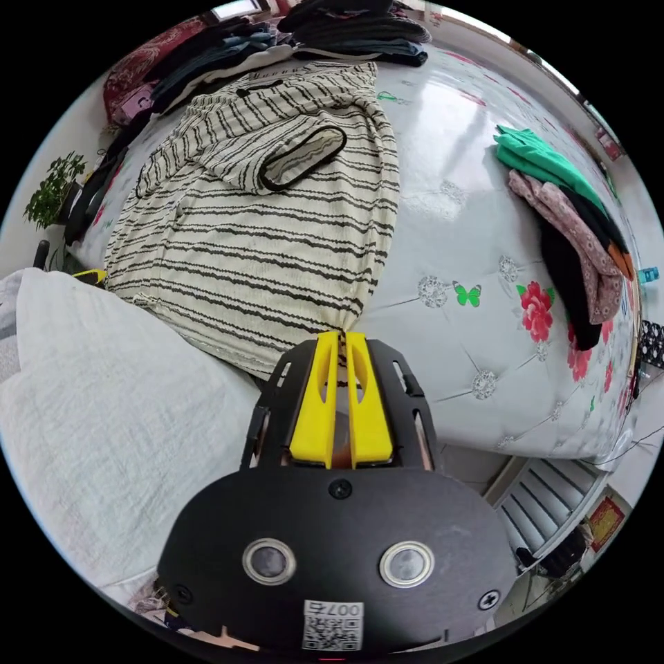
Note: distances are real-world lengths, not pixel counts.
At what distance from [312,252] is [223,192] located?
0.507 feet

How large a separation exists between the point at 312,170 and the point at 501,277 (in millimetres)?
240

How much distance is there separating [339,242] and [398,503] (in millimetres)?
186

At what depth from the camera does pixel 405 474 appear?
46mm

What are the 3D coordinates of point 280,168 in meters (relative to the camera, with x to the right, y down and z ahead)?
(-0.060, -0.192, 0.164)

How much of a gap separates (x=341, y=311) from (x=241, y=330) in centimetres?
9.8

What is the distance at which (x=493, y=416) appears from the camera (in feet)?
0.543

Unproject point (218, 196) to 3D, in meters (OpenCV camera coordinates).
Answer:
(-0.143, -0.177, 0.178)

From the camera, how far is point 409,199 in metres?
0.164

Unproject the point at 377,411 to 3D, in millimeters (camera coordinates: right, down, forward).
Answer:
(17, 28, 71)

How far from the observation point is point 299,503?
41 millimetres

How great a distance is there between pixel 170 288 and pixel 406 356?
0.910 feet

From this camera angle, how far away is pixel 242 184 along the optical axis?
16.8cm

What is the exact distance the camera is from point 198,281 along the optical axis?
0.588 feet

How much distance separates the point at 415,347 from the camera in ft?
0.554

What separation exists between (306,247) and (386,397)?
0.500ft

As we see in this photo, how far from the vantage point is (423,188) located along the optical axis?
6.35 inches

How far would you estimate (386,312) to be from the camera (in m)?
0.170
